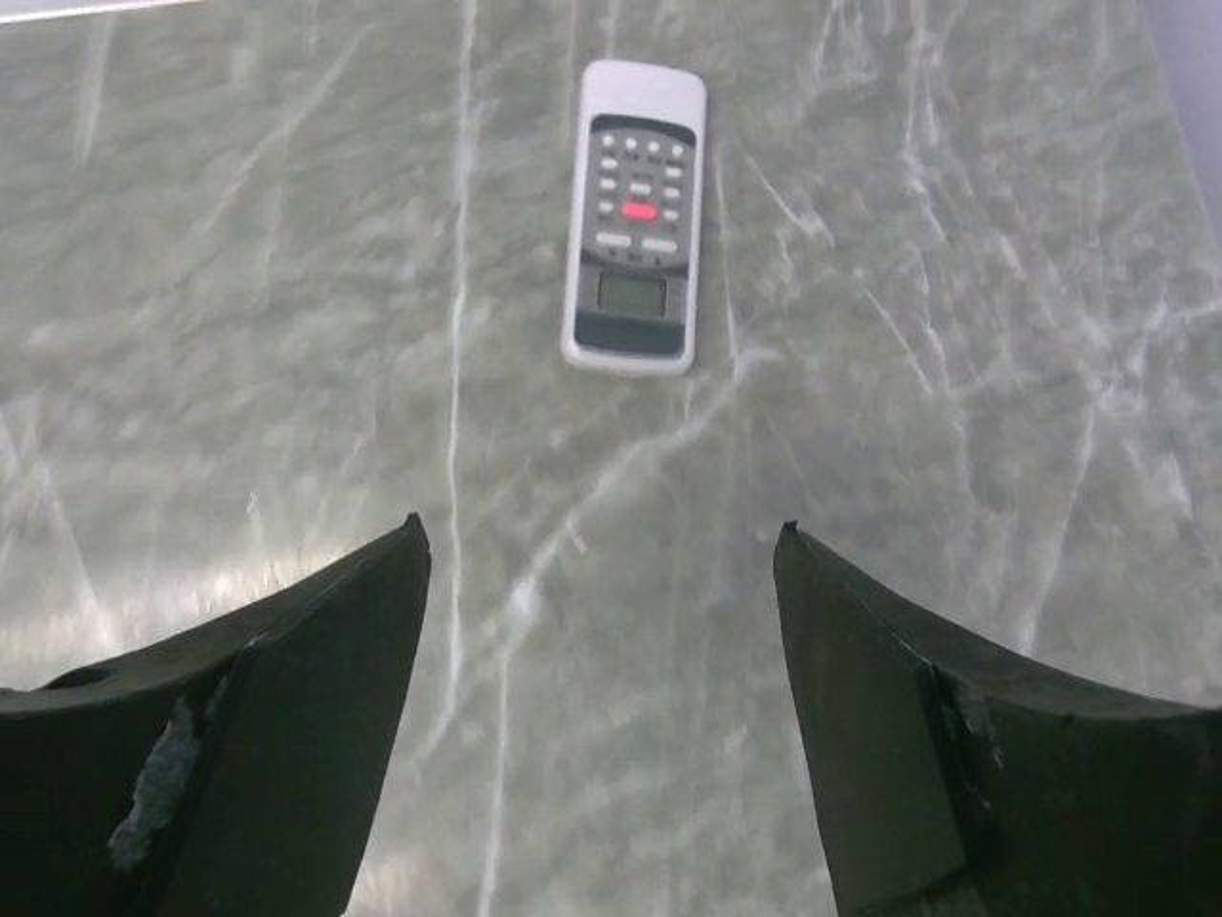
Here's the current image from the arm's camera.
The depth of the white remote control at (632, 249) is 30.7 cm.
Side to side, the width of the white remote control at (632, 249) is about 5.2 cm.
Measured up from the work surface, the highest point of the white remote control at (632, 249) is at 1.7 cm.
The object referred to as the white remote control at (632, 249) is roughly 13.4 cm long.
